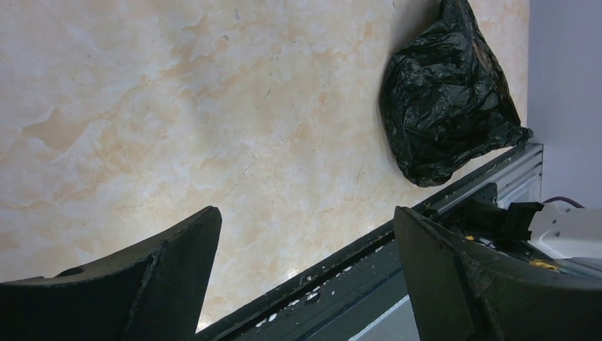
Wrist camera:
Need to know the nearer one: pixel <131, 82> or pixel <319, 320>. Pixel <131, 82>
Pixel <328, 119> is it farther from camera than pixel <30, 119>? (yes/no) Yes
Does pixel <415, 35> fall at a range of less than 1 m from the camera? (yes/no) Yes
